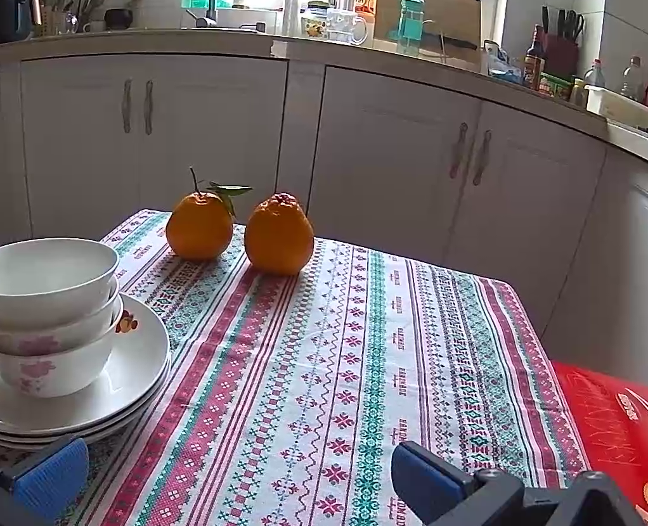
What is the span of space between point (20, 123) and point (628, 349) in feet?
5.40

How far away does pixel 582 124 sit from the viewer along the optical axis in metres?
1.02

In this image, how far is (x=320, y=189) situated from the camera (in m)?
1.19

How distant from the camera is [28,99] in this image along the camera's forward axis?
1.08m

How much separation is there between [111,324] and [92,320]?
0.02m

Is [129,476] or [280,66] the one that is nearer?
[129,476]

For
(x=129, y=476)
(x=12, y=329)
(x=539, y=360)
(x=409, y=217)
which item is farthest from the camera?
(x=409, y=217)

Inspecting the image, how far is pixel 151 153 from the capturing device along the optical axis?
1158 mm

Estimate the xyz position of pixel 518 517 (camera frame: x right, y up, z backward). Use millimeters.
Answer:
(42, -49, -80)

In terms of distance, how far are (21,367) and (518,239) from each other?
3.941 feet

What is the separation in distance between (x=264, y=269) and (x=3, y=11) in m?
1.23

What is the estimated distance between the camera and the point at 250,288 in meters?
0.51

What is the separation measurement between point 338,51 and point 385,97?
0.15 meters

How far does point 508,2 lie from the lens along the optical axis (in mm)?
1377

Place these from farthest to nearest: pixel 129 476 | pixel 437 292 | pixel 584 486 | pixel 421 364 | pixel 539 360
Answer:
1. pixel 437 292
2. pixel 539 360
3. pixel 421 364
4. pixel 129 476
5. pixel 584 486

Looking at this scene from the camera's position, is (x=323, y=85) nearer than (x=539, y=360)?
No

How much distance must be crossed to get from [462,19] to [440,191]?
686mm

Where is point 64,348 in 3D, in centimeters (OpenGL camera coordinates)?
(-15.6, -4.9, -25.2)

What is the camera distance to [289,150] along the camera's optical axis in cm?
114.9

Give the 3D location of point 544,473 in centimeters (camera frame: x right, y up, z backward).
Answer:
(19.1, -16.3, -33.4)

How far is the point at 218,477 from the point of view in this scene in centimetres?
28.0

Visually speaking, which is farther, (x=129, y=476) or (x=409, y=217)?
(x=409, y=217)

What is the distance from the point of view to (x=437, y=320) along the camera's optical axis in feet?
1.73
